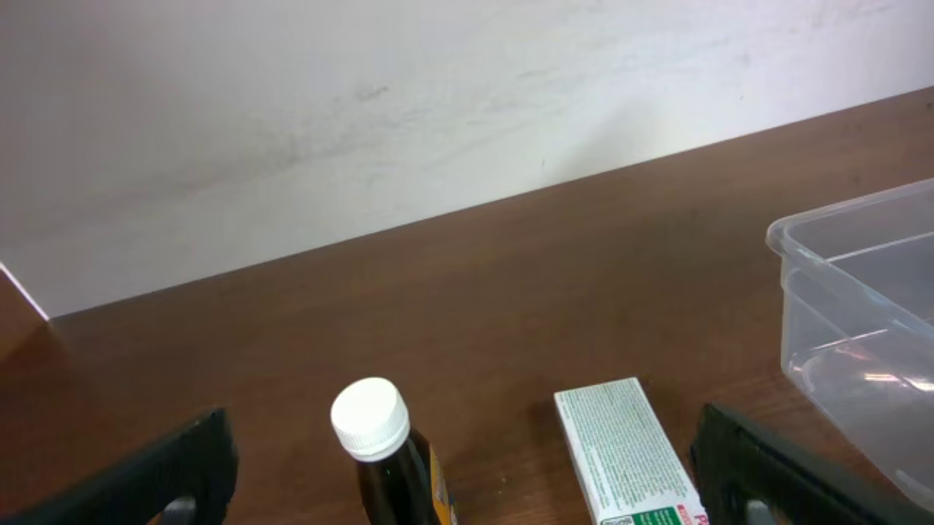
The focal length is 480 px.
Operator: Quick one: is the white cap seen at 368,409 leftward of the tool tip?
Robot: Yes.
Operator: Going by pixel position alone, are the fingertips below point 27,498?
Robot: No.
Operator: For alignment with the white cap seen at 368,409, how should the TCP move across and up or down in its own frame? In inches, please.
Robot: Aligning the claw with the white cap seen at 368,409 in the gripper's frame takes 1.4in to the left and 2.0in down.
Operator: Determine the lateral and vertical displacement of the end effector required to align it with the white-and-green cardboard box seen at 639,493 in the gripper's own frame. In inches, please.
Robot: The gripper should go 3.3in to the right and 5.0in down.
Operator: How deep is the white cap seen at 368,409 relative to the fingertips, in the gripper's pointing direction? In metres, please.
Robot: Roughly 0.062m ahead of the tips.
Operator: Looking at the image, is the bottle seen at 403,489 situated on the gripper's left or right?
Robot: I'm going with left.
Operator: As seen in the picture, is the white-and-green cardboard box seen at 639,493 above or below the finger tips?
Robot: The white-and-green cardboard box seen at 639,493 appears below the finger tips in the picture.
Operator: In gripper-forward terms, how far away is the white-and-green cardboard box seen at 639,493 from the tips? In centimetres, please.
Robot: The white-and-green cardboard box seen at 639,493 is 8.4cm ahead.
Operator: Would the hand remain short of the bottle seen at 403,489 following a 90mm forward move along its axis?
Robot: No.
